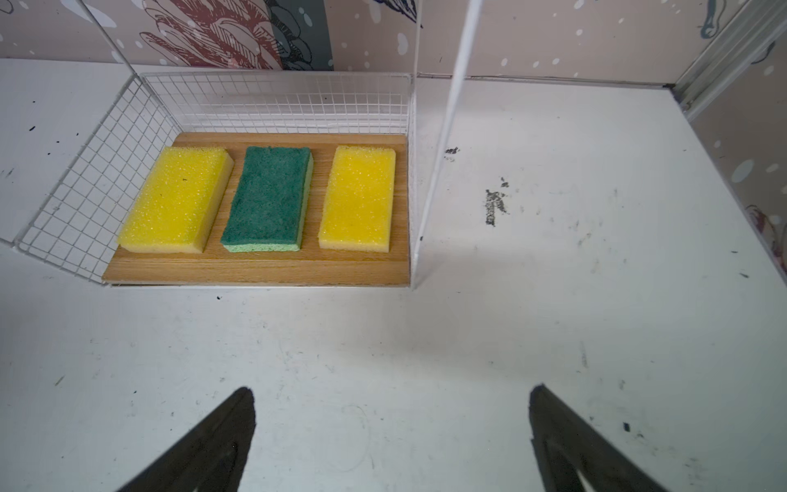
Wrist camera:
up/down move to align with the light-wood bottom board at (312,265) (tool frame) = 5 cm down
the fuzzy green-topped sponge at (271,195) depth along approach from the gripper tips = 21 cm
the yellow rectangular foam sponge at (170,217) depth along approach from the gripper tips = 19 cm
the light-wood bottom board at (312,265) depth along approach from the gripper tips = 17 cm
